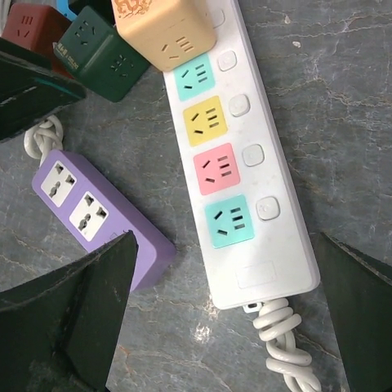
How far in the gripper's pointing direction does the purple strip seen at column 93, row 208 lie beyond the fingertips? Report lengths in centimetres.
9.6 centimetres
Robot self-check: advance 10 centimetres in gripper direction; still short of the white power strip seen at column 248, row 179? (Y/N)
N
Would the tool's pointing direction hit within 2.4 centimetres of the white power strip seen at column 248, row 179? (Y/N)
N
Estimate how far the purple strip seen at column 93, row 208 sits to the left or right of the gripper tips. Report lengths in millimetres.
119 millimetres left
